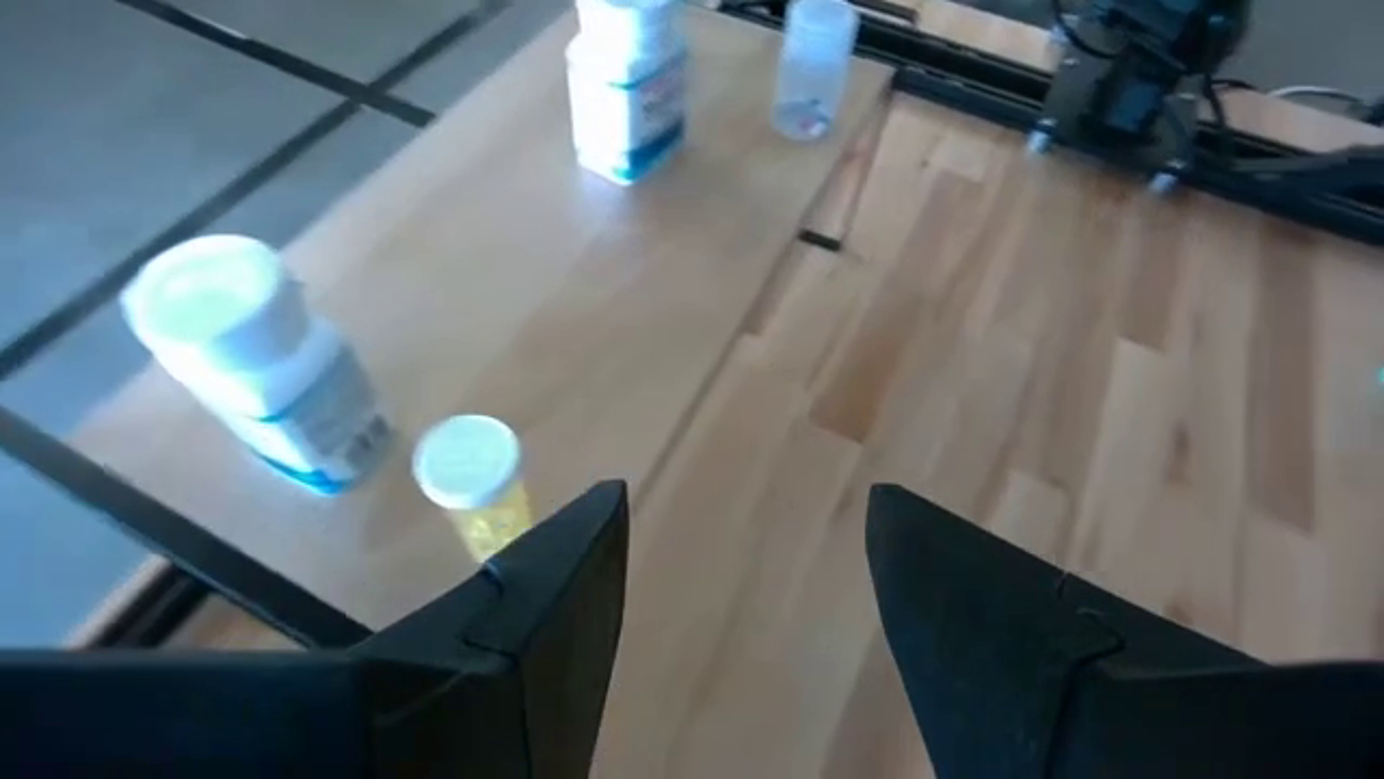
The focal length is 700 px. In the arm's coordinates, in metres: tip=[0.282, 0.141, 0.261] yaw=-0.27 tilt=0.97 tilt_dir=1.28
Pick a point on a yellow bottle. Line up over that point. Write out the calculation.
Yellow bottle: pixel (470, 470)
Going straight down, the gripper lands at: (697, 769)
Gap right in the image: about -0.068 m
Gap up in the image: about 0.042 m
Image right, in the arm's axes = (cos(yaw), sin(yaw)) = (cos(-0.27), sin(-0.27)) = (0.964, -0.267)
Image up, in the arm's axes = (-sin(yaw), cos(yaw)) = (0.267, 0.964)
Move = gap right * image right + gap up * image up = -0.068 * (0.964, -0.267) + 0.042 * (0.267, 0.964) = (-0.054, 0.059) m
Goal = tip + move = (0.282, 0.141) + (-0.054, 0.059) = (0.228, 0.200) m
Length of the move = sqrt((-0.054)^2 + 0.059^2) = 0.080 m
Lined up before the move (within 0.02 m)? 0.080 >= 0.02, so no
